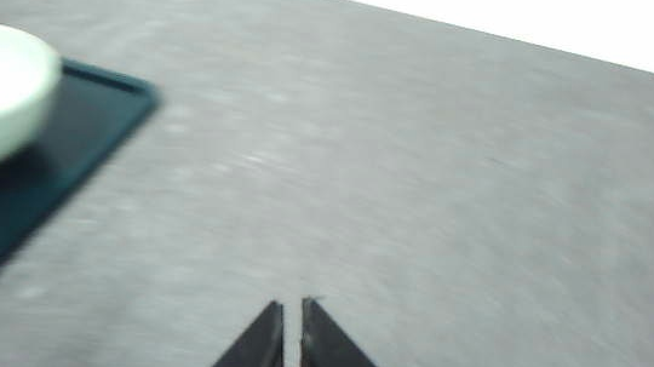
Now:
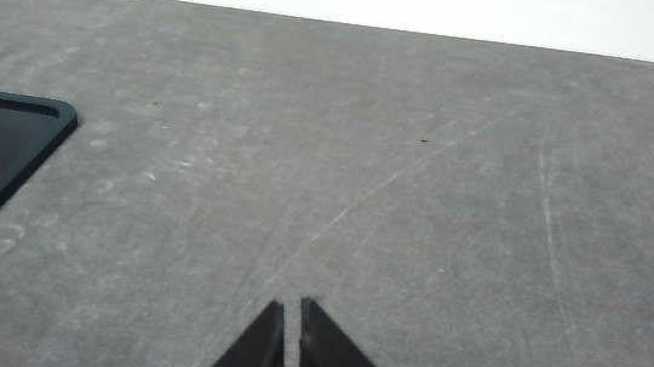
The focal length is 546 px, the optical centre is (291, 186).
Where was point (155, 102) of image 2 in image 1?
[231, 89]
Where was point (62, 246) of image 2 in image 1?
[138, 232]
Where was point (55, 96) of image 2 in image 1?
[139, 73]
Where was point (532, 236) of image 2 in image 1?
[588, 277]
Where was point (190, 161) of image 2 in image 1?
[260, 157]
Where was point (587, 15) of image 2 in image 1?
out of view
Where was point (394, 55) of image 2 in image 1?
[470, 58]
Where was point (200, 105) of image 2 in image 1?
[274, 98]
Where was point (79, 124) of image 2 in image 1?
[159, 106]
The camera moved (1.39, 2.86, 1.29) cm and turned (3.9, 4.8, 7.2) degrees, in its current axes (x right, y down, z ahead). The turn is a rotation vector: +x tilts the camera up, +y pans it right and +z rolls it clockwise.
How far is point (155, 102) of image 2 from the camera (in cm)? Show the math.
Match in image 1: (231, 89)
Lens distortion: small
With the camera's turn undone = (231, 89) rotated by (-3.9, -4.8, -7.2) degrees = (176, 137)
Shift in y = 137 - 102 = 35 px
Pixels from centre = 137 - 186 = -49 px
Depth = (focal length × move down - pixels from centre × move ahead) / shift = (546 × 2.86 - (-49) × 1.29) / 35 = (1561.56 - (-63.21)) / 35 = 1624.77 / 35 = 46.4 cm
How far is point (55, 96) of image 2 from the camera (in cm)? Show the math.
Match in image 1: (139, 73)
Lens distortion: small
With the camera's turn undone = (139, 73) rotated by (-3.9, -4.8, -7.2) degrees = (79, 132)
Shift in y = 132 - 96 = 36 px
Pixels from centre = 132 - 186 = -54 px
Depth = (focal length × move down - pixels from centre × move ahead) / shift = (546 × 2.86 - (-54) × 1.29) / 36 = (1561.56 - (-69.66)) / 36 = 1631.22 / 36 = 45.3 cm
